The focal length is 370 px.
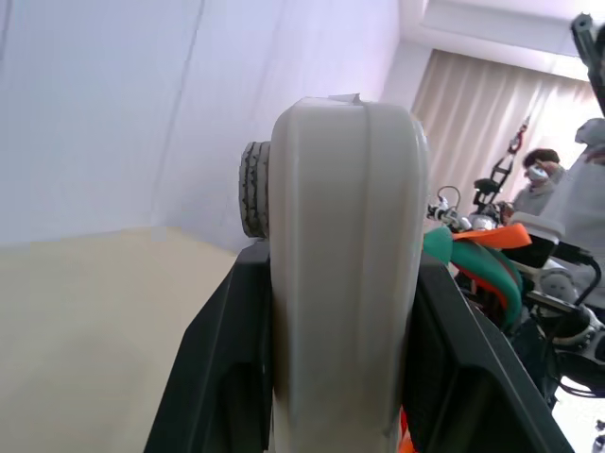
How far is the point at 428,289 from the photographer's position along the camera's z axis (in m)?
0.07

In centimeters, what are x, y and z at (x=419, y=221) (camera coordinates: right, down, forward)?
(2.0, -0.1, 6.4)

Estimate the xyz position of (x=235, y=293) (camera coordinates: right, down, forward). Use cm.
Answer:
(-1.2, 1.2, 6.9)

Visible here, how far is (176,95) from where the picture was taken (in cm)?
74.7

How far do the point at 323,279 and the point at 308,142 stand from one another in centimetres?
2.4

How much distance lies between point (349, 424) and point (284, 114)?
61 millimetres

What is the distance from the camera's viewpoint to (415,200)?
0.06 metres

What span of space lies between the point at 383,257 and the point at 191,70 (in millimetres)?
796

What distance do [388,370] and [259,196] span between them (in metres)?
0.04

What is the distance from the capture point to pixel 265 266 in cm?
7.6

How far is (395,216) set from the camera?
0.06 m

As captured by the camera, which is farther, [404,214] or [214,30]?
[214,30]

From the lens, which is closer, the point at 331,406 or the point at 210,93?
the point at 331,406

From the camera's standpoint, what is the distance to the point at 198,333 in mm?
61

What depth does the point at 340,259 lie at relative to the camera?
0.210 feet

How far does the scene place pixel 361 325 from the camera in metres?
0.07

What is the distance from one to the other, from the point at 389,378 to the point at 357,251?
0.084 feet

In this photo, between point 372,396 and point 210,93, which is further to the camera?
point 210,93

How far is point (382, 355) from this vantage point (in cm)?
6.8

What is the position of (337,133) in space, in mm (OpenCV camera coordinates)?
(6, -16, 65)
